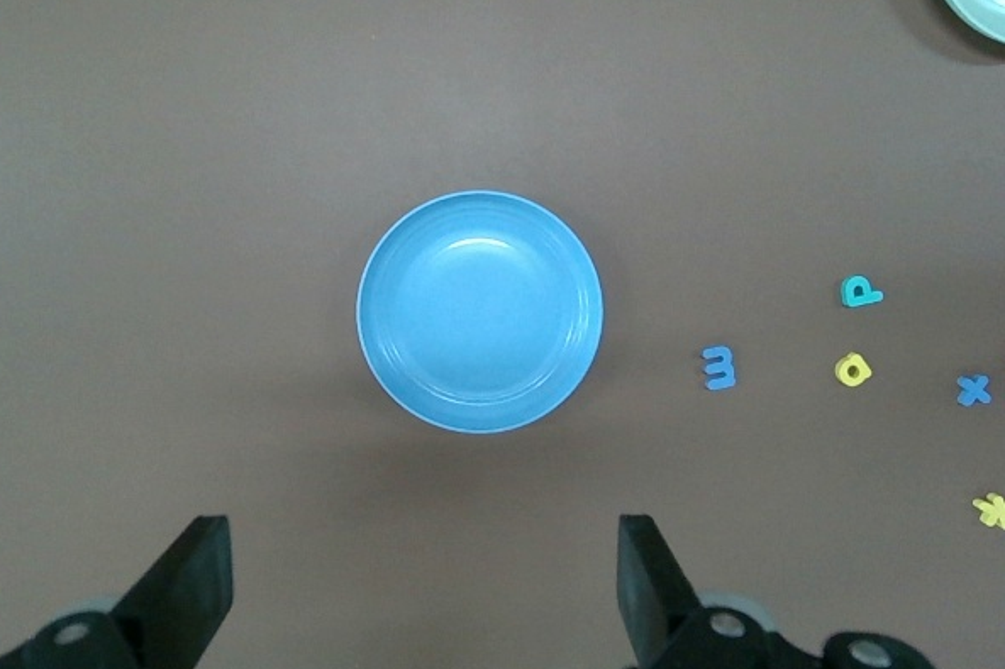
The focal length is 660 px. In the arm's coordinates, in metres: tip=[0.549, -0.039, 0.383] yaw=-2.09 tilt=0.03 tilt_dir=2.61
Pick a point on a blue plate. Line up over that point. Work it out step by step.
Blue plate: pixel (480, 295)
Spot straight below the gripper: (456, 301)
Error right in the picture ~ 0.020 m
Error up in the picture ~ 0.005 m
Picture right, in the arm's axes = (cos(yaw), sin(yaw)) = (cos(-2.09), sin(-2.09)) = (-0.496, -0.868)
Picture up, in the arm's axes = (-sin(yaw), cos(yaw)) = (0.868, -0.496)
Move = error right * picture right + error up * picture up = 0.020 * (-0.496, -0.868) + 0.005 * (0.868, -0.496) = (-0.006, -0.020) m
New position = tip + move = (0.549, -0.039) + (-0.006, -0.020) = (0.543, -0.059) m
Distance to move = sqrt((-0.006)**2 + (-0.020)**2) = 0.021 m
Lined up to begin with (within 0.02 m)? 0.021 >= 0.02, so no
